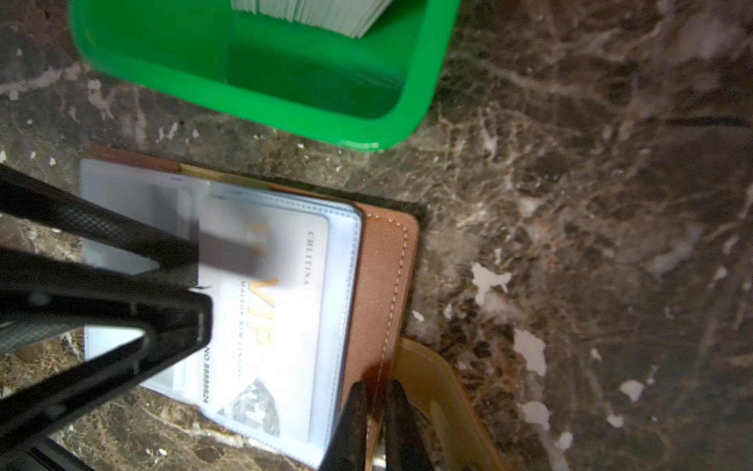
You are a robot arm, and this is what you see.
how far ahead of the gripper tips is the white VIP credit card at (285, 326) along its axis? Around 1.3 cm to go.
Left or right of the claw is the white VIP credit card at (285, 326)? My answer: left.
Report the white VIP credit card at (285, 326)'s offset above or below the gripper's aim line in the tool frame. The white VIP credit card at (285, 326) is 1.8 cm up.
